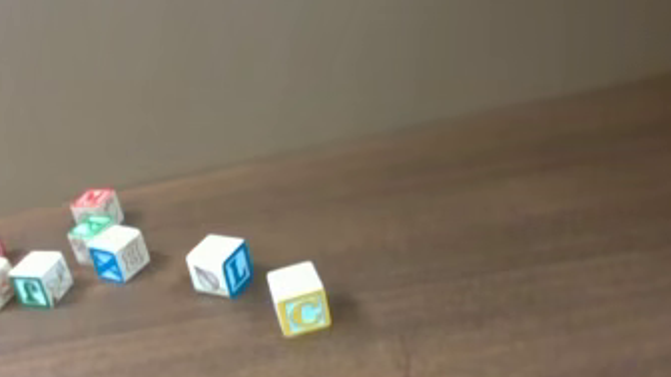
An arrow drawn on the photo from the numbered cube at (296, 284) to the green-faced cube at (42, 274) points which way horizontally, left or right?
left
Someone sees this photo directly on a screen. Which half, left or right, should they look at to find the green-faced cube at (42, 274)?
left
